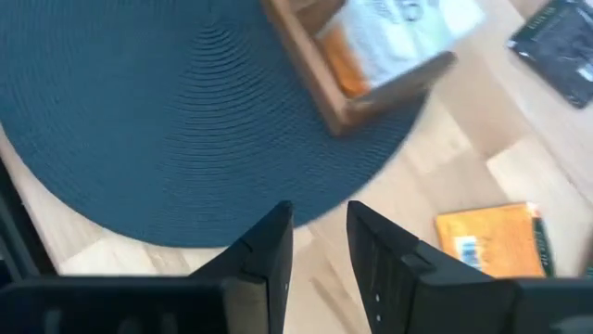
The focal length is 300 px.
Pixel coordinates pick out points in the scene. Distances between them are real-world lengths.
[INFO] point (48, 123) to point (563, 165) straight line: 40.6 centimetres
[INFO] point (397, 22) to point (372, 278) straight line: 15.2 centimetres
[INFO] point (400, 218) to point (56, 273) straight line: 27.2 centimetres
